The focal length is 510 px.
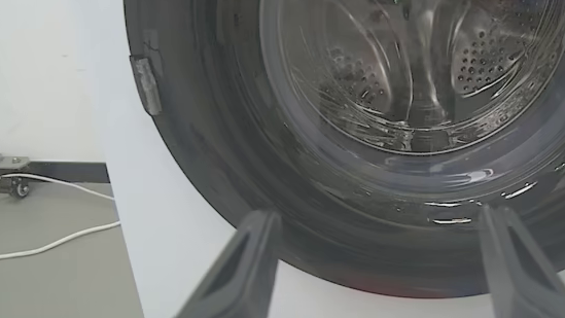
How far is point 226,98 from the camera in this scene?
1.471ft

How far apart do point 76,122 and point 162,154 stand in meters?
0.762

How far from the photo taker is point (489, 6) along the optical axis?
0.428 metres

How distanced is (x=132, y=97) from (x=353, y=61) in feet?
0.642

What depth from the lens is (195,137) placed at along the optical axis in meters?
0.455

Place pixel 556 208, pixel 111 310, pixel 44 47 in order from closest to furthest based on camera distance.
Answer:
pixel 556 208 → pixel 111 310 → pixel 44 47

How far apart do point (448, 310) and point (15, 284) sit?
749 millimetres

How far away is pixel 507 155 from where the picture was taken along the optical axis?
46.8cm

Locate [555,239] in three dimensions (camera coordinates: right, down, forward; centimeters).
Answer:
(24.9, 7.4, 42.6)

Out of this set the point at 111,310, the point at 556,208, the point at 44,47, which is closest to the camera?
the point at 556,208

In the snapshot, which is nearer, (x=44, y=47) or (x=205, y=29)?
(x=205, y=29)

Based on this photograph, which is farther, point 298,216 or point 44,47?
point 44,47

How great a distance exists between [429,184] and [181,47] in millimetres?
257

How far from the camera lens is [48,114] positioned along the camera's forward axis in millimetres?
1197

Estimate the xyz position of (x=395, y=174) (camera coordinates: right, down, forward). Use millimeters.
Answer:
(112, 15, 505)

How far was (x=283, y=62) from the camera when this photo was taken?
1.550 ft

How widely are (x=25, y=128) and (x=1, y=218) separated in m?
0.200

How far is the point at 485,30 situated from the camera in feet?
1.442

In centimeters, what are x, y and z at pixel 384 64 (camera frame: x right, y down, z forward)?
(9.4, -9.0, 47.5)

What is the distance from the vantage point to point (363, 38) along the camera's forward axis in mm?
466

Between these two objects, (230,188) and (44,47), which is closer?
(230,188)

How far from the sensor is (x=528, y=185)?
1.446ft

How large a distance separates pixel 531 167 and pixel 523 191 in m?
0.027
